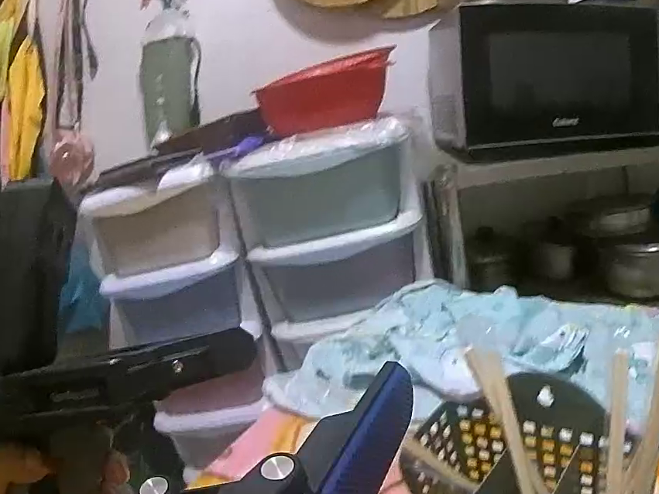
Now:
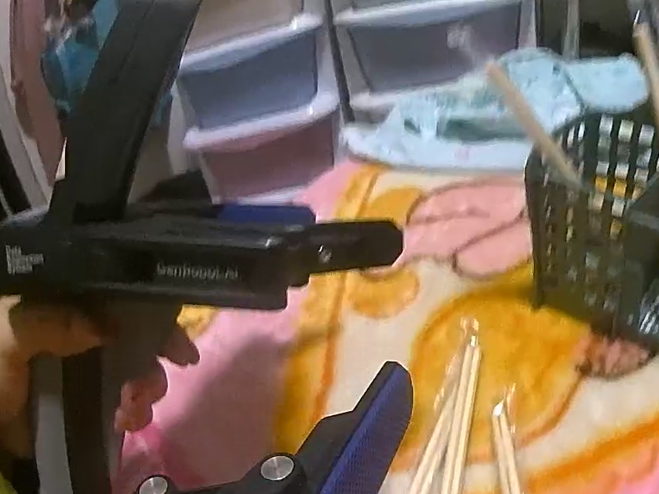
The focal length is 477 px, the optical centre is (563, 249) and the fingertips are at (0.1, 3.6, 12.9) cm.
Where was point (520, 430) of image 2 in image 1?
out of view
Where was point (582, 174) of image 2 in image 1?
[443, 460]
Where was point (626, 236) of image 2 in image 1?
out of view
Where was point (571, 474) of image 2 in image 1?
out of view
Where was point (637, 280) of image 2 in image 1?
out of view
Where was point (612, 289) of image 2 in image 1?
out of view
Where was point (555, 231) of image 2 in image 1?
out of view
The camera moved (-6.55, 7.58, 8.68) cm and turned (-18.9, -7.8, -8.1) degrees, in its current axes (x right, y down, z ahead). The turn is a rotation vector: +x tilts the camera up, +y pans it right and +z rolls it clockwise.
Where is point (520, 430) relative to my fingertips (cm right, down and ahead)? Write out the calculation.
Same point in image 1: out of view, so can't triangulate
Depth ≈ 25.2 cm
Right of the camera ≈ -2.4 cm
Down from the camera ≈ 10.1 cm
Offset = (right, down, depth) - fingertips = (-2.4, 10.1, 25.2) - (0.1, 3.6, 12.9) = (-2.5, 6.5, 12.3) cm
Would the fingertips close on that exact spot? no
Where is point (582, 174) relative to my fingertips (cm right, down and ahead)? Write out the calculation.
Same point in image 1: (443, 460)
Lens distortion: too large to triangulate
Depth ≈ 32.2 cm
Right of the camera = (x - centre x) × depth / focal length = (582 - 563) × 32.2 / 477 = 1.3 cm
Down from the camera = (y - centre y) × depth / focal length = (174 - 249) × 32.2 / 477 = -5.1 cm
Offset = (right, down, depth) - fingertips = (1.3, -5.1, 32.2) - (0.1, 3.6, 12.9) = (1.2, -8.7, 19.3) cm
Would the fingertips close on that exact spot? no
